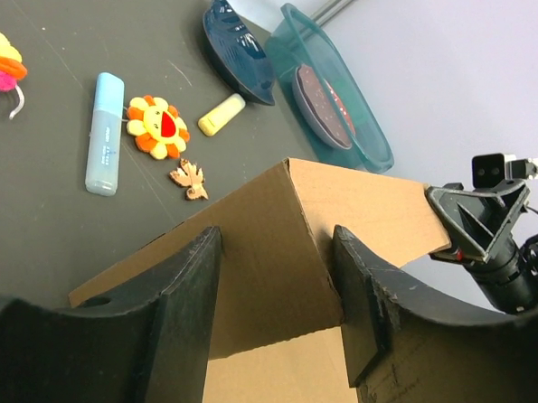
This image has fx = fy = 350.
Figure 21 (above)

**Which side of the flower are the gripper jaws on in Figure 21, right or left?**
right

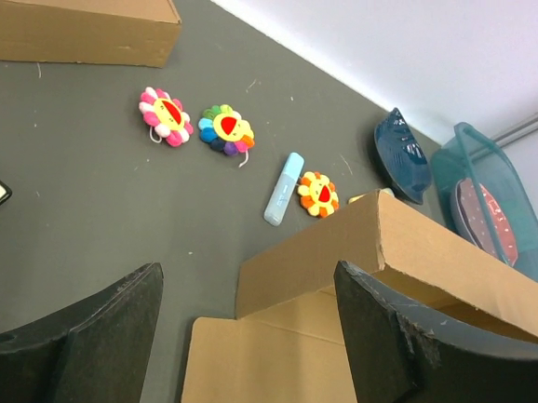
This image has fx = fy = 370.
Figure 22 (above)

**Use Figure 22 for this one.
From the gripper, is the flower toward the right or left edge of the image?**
left

